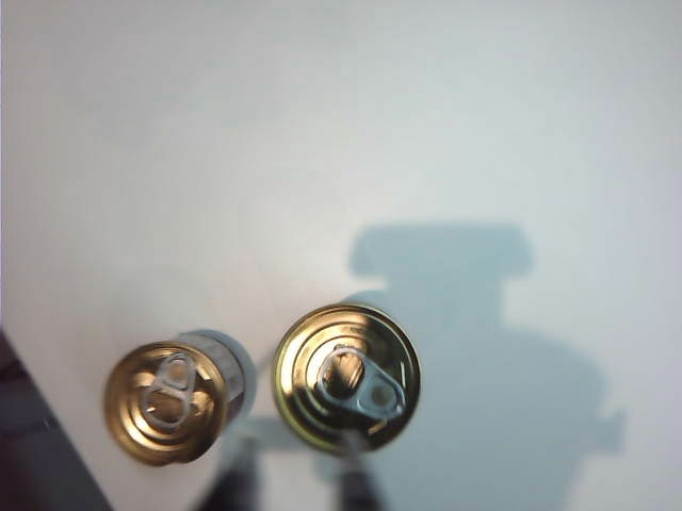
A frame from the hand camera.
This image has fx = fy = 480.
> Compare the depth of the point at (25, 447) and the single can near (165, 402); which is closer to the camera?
It looks like the single can near (165, 402) is nearer.
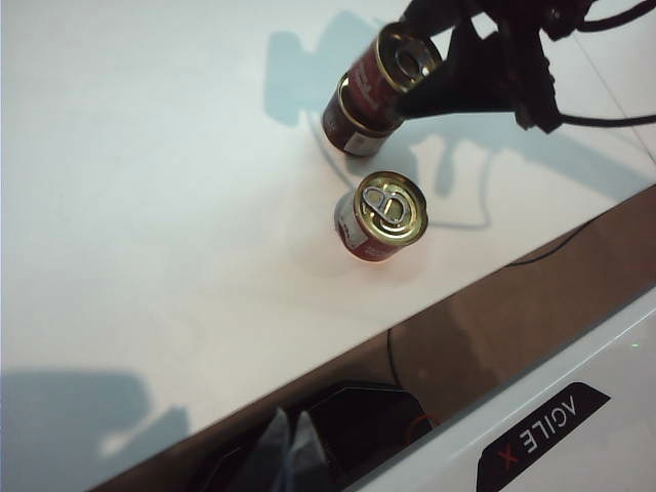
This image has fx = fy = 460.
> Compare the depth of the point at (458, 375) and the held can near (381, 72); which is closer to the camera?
It looks like the held can near (381, 72) is nearer.
